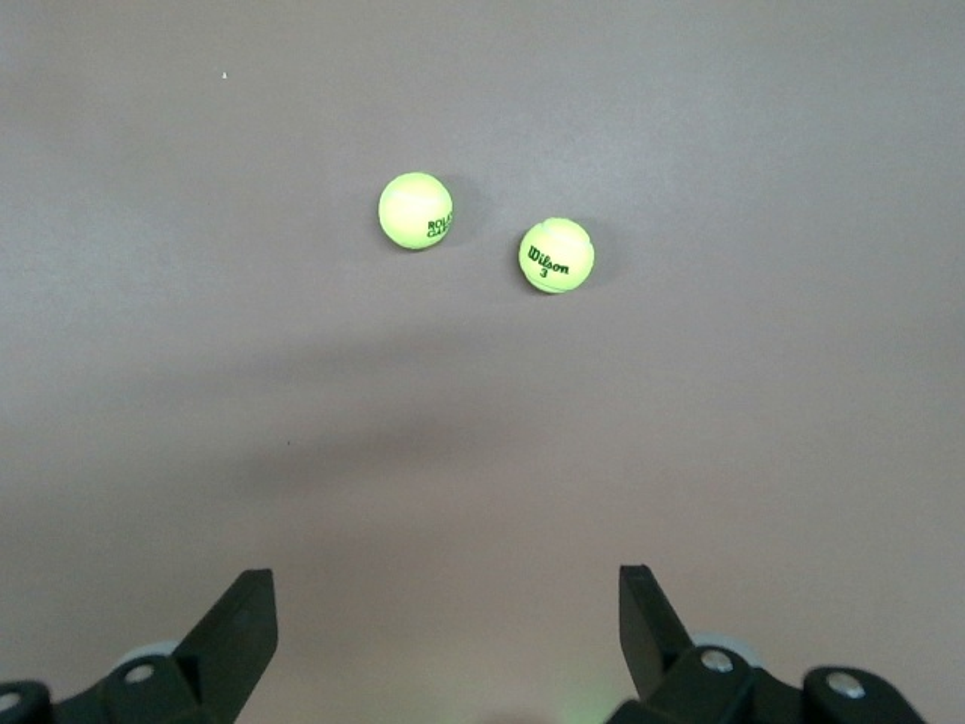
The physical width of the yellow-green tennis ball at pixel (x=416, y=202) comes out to six centimetres.
